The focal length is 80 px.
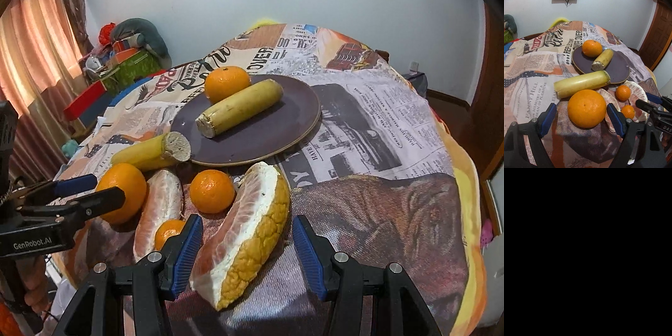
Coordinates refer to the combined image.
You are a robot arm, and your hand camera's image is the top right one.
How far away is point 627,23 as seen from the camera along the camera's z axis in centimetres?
123.4

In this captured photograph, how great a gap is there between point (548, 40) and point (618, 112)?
0.423 meters

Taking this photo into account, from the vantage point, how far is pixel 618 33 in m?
1.456

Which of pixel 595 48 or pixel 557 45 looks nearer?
pixel 595 48

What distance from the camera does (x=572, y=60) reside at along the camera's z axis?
0.210 metres

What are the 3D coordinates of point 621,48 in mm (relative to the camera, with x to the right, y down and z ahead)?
(188, -195, 385)

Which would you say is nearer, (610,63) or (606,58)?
(606,58)

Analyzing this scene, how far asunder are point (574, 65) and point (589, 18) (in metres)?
1.437

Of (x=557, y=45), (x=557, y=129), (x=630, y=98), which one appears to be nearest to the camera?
(x=557, y=129)

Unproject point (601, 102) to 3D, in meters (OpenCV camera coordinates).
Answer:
(0.020, 0.028, 0.115)

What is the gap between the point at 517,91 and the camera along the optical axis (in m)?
0.125

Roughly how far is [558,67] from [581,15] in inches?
55.64

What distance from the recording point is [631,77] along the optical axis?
9.19 inches

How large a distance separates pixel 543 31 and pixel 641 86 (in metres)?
1.593

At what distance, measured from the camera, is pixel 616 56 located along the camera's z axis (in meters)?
0.281

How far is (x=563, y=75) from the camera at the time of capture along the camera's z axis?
18.6 centimetres

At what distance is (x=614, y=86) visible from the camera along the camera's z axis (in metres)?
0.202
